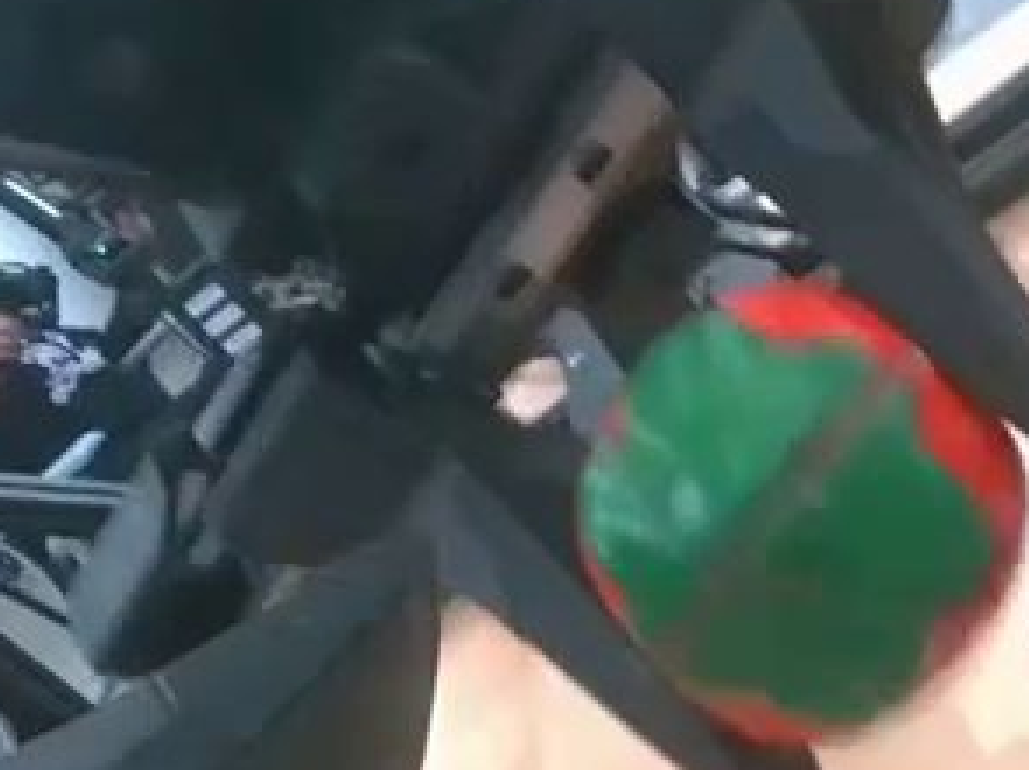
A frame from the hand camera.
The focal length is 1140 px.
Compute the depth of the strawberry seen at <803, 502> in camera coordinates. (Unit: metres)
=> Approx. 0.100 m.
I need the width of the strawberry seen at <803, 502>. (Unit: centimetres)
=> Approx. 4.0 cm.
